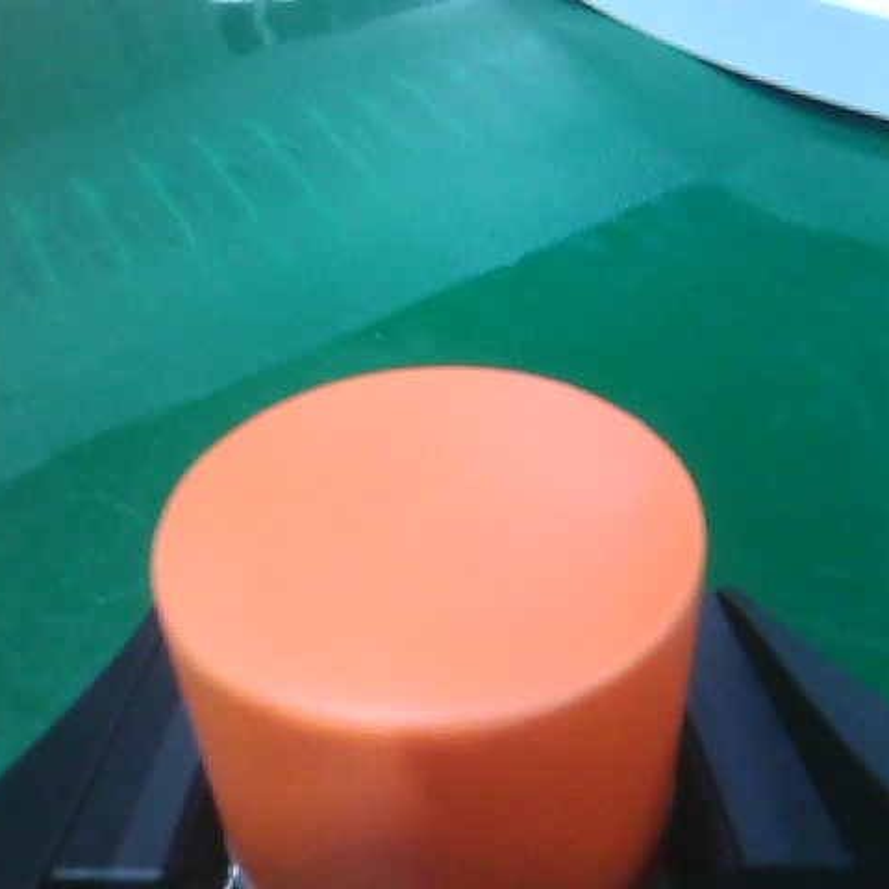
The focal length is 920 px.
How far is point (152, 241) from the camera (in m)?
0.379
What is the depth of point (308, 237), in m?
0.378
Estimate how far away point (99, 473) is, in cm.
29.2
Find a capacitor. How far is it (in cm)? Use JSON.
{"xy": [428, 593], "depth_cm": 7.2}
